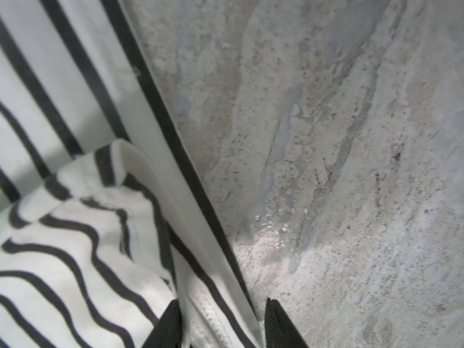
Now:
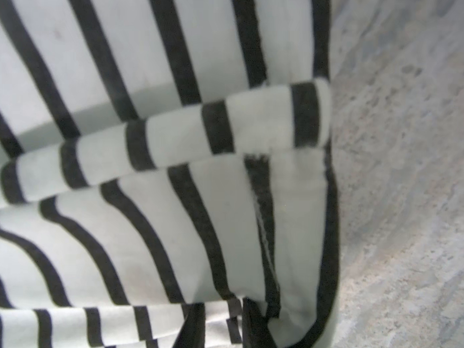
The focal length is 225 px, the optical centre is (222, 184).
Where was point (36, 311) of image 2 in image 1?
out of view
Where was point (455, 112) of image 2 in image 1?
[315, 308]
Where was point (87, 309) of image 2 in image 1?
out of view
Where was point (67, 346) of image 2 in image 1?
out of view
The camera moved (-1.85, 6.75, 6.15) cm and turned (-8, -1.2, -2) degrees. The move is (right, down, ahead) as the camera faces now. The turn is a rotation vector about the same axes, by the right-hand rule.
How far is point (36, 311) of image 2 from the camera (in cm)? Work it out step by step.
Match in image 1: out of view, so can't triangulate
Depth by eye ≈ 9.3 cm
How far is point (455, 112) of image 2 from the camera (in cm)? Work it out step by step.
Match in image 1: (315, 308)
Lens distortion: small, but non-square pixels can throw off triangulation
Depth by eye ≈ 6.7 cm
